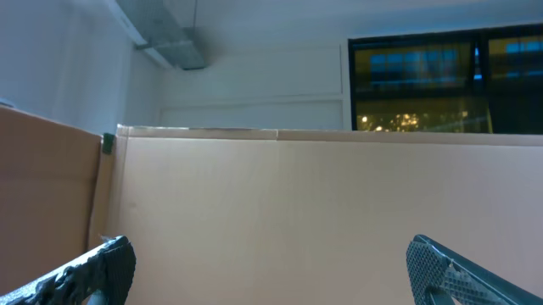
Operator: Does the camera see the spot at (517, 55) from a shorter distance than the spot at (170, 69)?
a: Yes b: No
Robot: a
Operator: Of the two, the spot at (528, 256) and the spot at (87, 291), which is closest to the camera?
a: the spot at (528, 256) b: the spot at (87, 291)
Robot: b
Operator: Please tell me the depth of the spot at (485, 15) as seen from the camera.
a: 231.6cm b: 837.2cm c: 1591.7cm d: 440.3cm
Robot: a
Operator: does the spot at (277, 185) sit further than 200cm away from the lens
a: Yes b: No
Robot: b
Operator: Estimate the camera's range to the spot at (260, 242).
a: 122.3cm b: 79.6cm
Robot: b
Operator: Measure how far the spot at (517, 55) and the spot at (485, 15) are from each other.
a: 48.3cm b: 29.1cm
Robot: a
